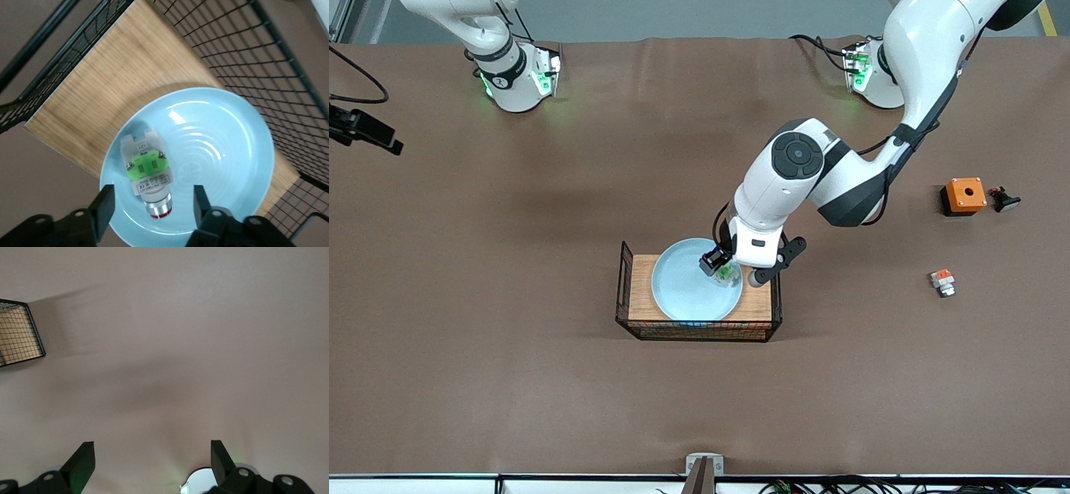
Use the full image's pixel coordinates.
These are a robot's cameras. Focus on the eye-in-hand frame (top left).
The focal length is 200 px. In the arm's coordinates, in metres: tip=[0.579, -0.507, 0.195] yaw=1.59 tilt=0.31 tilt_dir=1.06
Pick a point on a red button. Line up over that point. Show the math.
Red button: pixel (146, 172)
Spot straight below the gripper: (152, 197)
Error right in the image ≈ -0.004 m
Error up in the image ≈ 0.023 m
Image right, in the arm's axes = (cos(yaw), sin(yaw)) = (cos(1.59), sin(1.59)) = (-0.019, 1.000)
Image up, in the arm's axes = (-sin(yaw), cos(yaw)) = (-1.000, -0.019)
Move = error right × image right + error up × image up = -0.004 × (-0.019, 1.000) + 0.023 × (-1.000, -0.019) = (-0.023, -0.004) m
Target = tip + move = (0.579, -0.507) + (-0.023, -0.004) = (0.556, -0.511) m
Distance to move = √((-0.023)² + (-0.004)²) = 0.023 m
Already lined up (within 0.02 m)? 0.023 ≥ 0.02, so no
